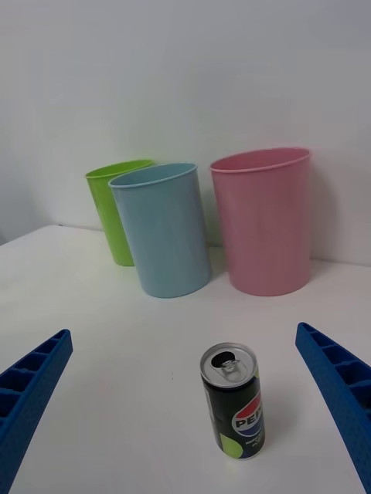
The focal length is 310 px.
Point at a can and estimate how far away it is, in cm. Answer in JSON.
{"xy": [233, 402], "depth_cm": 26.0}
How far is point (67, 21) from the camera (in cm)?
69.2
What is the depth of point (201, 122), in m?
0.614
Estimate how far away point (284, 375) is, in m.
0.369
